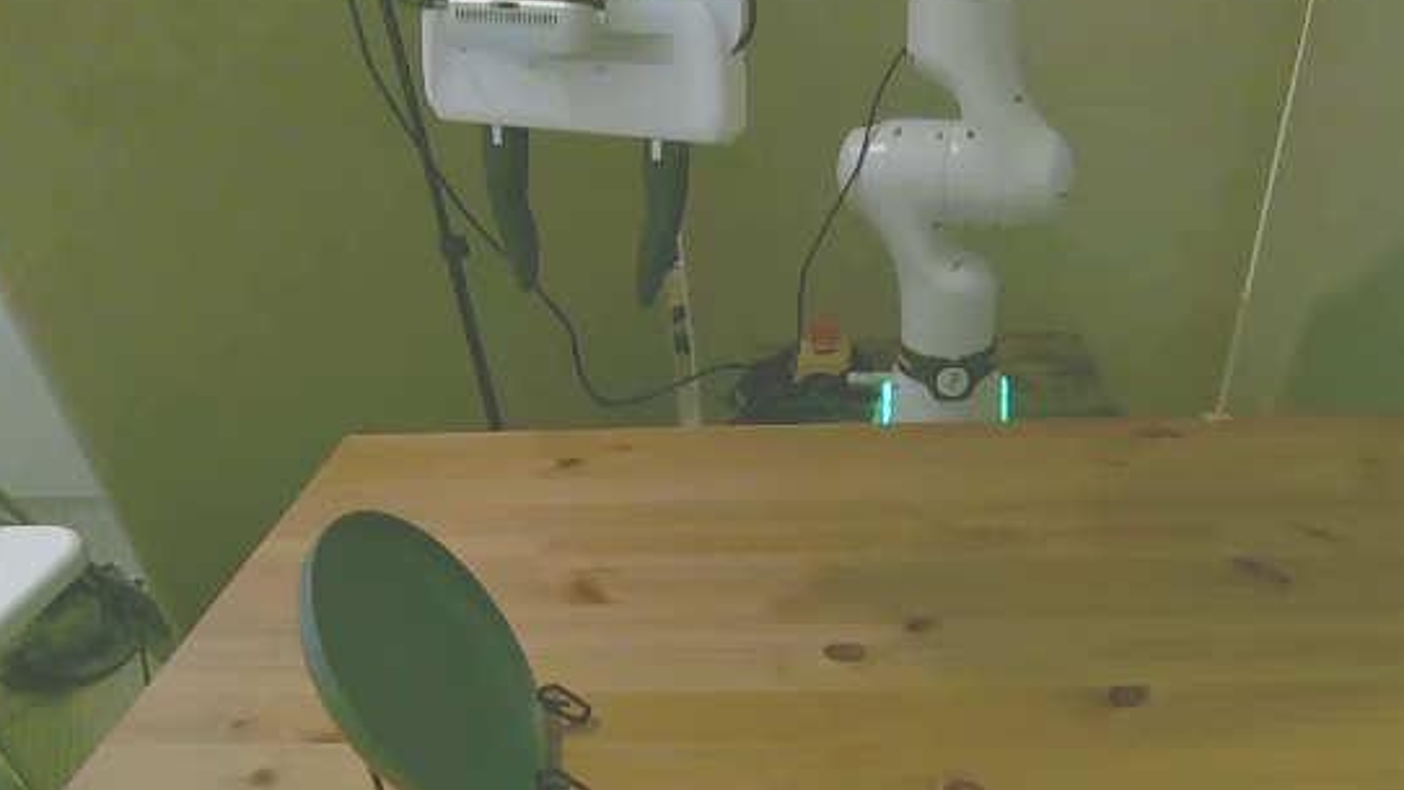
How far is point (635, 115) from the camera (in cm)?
56.4
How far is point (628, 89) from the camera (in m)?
0.560
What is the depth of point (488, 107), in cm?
59.6
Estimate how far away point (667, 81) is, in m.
0.550
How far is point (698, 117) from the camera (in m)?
0.551
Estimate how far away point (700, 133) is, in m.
0.555
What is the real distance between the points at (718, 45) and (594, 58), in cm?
7.5
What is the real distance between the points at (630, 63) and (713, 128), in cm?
5.8
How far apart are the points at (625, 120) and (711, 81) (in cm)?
5.8
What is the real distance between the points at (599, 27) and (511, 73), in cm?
6.4
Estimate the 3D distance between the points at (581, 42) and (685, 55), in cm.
6.6
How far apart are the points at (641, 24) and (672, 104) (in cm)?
4.4
